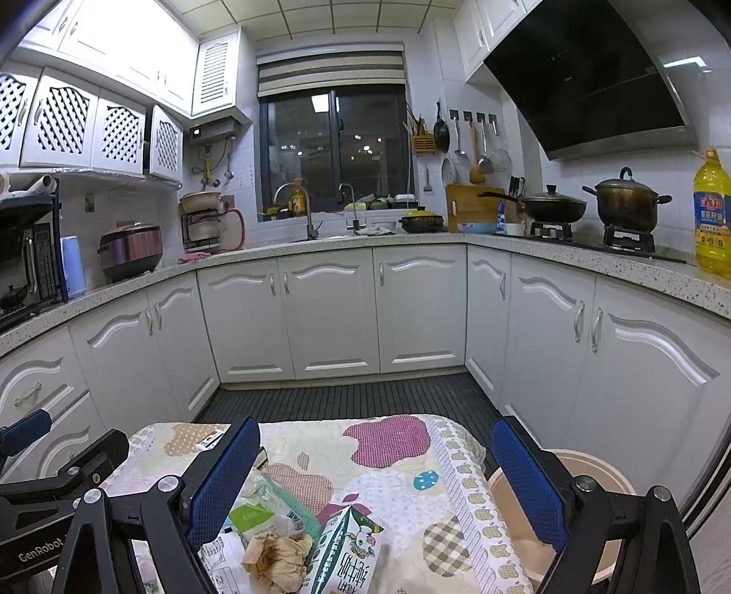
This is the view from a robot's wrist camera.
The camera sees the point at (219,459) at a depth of three inches.
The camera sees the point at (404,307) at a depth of sixty inches.
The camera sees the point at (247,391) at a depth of sixty-two inches.
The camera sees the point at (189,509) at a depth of two inches.
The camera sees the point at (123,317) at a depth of thirty-three inches.
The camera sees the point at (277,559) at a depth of seven inches.
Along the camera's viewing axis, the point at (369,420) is eighteen inches out.
